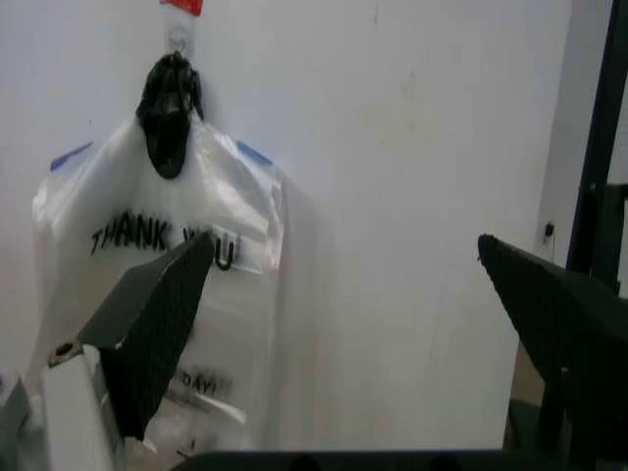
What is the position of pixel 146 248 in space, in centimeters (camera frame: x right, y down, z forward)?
(-23.1, 1.0, 44.2)

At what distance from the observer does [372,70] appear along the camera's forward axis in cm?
42.0

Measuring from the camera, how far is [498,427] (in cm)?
46.4

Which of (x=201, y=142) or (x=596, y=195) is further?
(x=596, y=195)

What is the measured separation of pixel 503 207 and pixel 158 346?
1.523 ft

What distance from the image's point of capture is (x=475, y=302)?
44.7cm

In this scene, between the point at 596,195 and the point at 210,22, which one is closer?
the point at 210,22

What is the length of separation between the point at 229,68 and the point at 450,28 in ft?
0.966

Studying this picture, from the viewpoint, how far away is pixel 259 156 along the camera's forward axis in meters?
0.408

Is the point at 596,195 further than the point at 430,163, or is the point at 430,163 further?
the point at 596,195

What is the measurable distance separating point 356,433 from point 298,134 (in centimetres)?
33.7

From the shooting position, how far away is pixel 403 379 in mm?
463

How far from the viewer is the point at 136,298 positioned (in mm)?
81

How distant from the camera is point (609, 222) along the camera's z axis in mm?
759

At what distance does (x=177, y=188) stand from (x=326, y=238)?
8.19 inches

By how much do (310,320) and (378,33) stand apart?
0.306 metres

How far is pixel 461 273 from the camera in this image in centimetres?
44.4

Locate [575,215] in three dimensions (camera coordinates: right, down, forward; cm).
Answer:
(67.5, -4.6, 80.7)

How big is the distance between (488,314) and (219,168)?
0.398 m

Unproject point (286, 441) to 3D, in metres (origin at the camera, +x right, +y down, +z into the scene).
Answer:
(-0.039, 0.230, 0.482)

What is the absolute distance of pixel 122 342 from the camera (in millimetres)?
70
